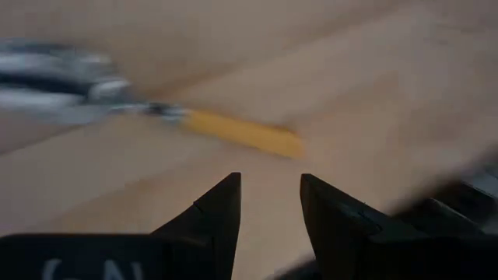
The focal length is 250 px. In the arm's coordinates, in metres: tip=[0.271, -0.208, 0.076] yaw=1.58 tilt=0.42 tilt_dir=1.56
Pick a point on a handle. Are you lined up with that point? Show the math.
Handle: pixel (272, 139)
Where the gripper would land: (220, 133)
Offset right in the picture ≈ 0.039 m
Offset up in the picture ≈ -0.008 m
Picture right, in the arm's axes = (cos(yaw), sin(yaw)) = (cos(1.58), sin(1.58)) = (-0.009, 1.000)
Picture up, in the arm's axes = (-sin(yaw), cos(yaw)) = (-1.000, -0.009)
Move = offset right * picture right + offset up * picture up = 0.039 * (-0.009, 1.000) + (-0.008) * (-1.000, -0.009) = (0.008, 0.039) m
Goal = tip + move = (0.271, -0.208) + (0.008, 0.039) = (0.279, -0.169) m
Distance to move = sqrt(0.008^2 + 0.039^2) = 0.040 m
Lined up (within 0.02 m)? 0.040 >= 0.02, so no
